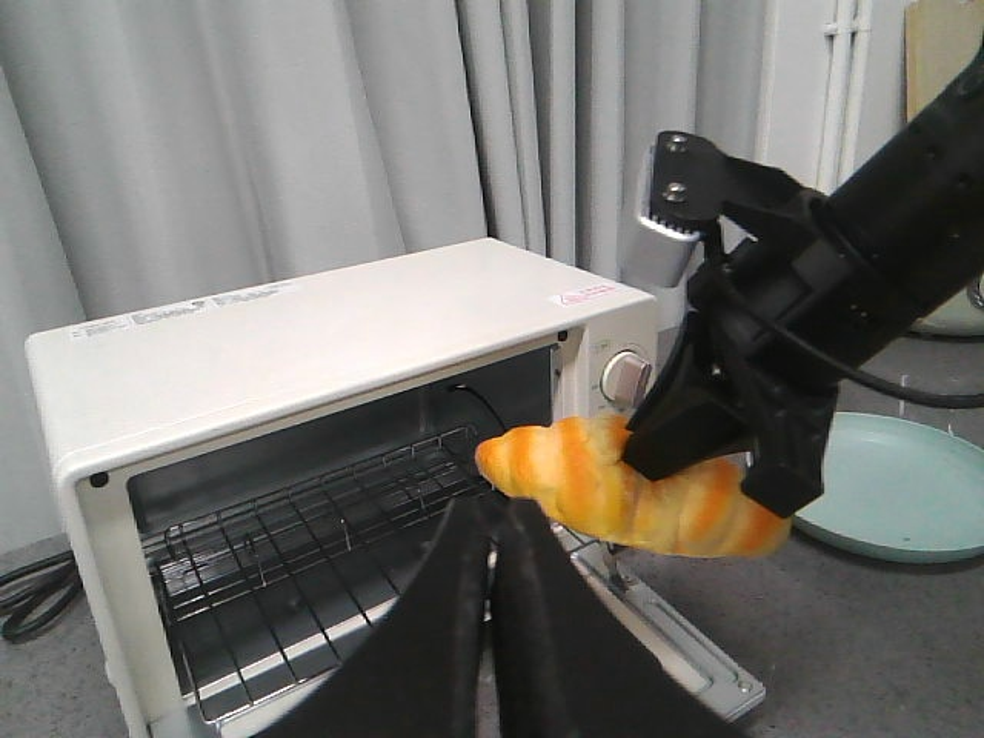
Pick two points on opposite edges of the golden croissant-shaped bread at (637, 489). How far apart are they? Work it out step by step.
Physical span ≈ 13.2 cm
Endpoints: (504, 435), (776, 546)
Apparent span = √((776 − 504)² + (546 − 435)²) = 294 px
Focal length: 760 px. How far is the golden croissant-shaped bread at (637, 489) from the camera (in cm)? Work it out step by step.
Distance from the camera = focal length × physical span ÷ apparent span = 760 × 13.2 ÷ 294 = 34.1 cm
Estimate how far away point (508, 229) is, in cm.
78.9
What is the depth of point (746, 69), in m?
0.941
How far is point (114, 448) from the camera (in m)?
0.344
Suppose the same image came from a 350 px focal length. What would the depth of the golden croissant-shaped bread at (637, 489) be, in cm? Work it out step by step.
Distance from the camera = focal length × physical span ÷ apparent span = 350 × 13.2 ÷ 294 = 15.7 cm
